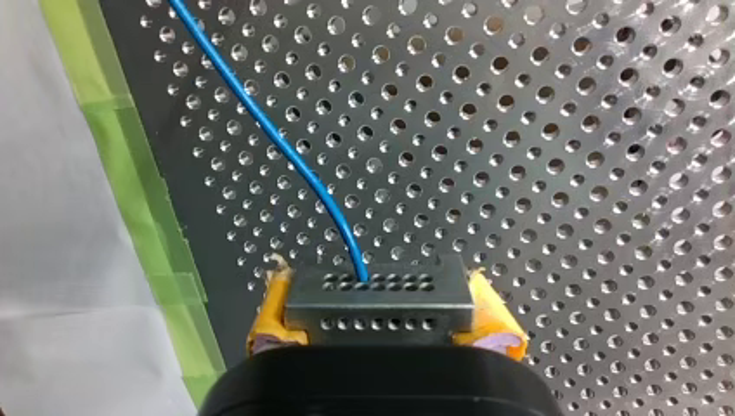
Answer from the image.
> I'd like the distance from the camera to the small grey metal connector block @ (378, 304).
10.8 cm.
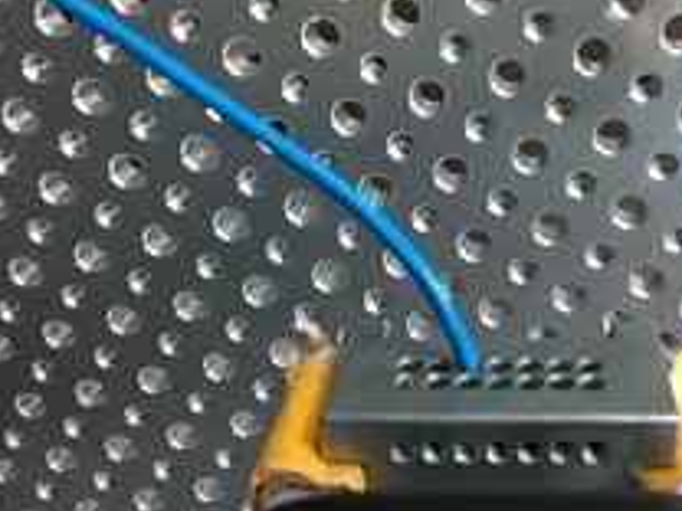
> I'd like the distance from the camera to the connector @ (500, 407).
10.8 cm.
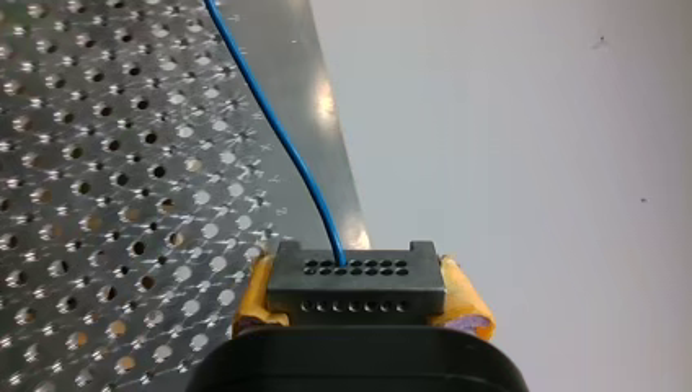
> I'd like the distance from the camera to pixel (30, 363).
25.8 cm.
